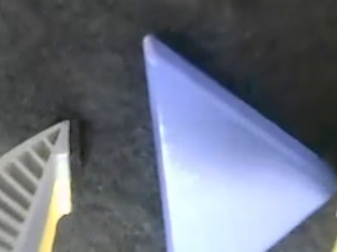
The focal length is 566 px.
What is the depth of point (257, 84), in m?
0.108
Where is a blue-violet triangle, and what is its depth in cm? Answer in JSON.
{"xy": [225, 178], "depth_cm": 11.2}
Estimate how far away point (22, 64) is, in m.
0.109
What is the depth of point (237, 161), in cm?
11.1
